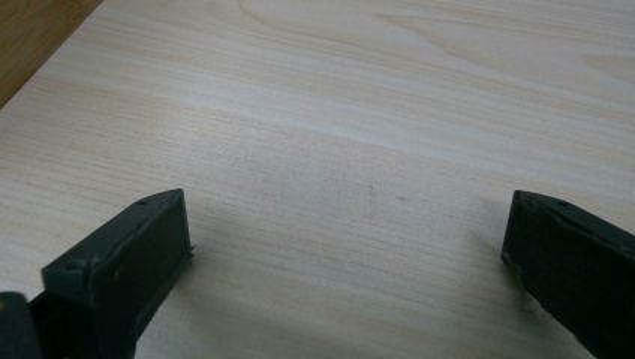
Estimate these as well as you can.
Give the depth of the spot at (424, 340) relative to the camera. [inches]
3.5 in

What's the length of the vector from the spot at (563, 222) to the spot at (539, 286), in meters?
0.018 m

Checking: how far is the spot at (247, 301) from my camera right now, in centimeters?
9.3 cm

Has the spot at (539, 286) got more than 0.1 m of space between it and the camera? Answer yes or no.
no

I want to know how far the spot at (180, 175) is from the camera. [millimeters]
110 mm

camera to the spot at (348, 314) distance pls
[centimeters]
9.2 cm

